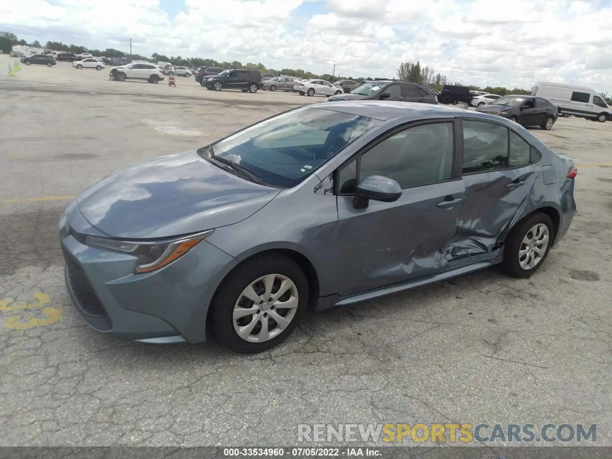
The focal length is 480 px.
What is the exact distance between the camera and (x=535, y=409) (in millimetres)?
2828

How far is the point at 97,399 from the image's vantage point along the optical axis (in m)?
2.62

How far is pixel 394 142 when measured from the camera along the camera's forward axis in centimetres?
356

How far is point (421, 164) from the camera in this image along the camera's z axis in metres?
3.68

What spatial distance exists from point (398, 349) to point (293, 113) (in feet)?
7.59

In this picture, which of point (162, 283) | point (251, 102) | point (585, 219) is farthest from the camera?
point (251, 102)

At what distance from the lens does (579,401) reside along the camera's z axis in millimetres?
2916

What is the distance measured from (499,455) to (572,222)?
16.6 ft

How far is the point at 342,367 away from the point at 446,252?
1411 millimetres

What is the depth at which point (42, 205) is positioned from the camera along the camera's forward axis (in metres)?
5.72

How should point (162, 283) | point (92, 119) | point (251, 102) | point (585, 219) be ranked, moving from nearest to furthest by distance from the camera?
point (162, 283), point (585, 219), point (92, 119), point (251, 102)

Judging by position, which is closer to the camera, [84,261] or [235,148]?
[84,261]

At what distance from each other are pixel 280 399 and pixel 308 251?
0.91 m

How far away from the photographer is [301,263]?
3174mm

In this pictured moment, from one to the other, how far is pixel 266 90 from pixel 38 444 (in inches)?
1767

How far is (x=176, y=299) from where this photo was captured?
2.73 meters

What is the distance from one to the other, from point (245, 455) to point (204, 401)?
46 cm

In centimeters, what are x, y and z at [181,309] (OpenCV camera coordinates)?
(-71, 46, 276)

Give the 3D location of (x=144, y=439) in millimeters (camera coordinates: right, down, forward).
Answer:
(-802, 1043, 2387)

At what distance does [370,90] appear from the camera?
17969mm

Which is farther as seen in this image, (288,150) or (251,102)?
(251,102)

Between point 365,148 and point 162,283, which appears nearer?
point 162,283

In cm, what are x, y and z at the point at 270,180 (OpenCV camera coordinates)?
(-24, -33, 330)
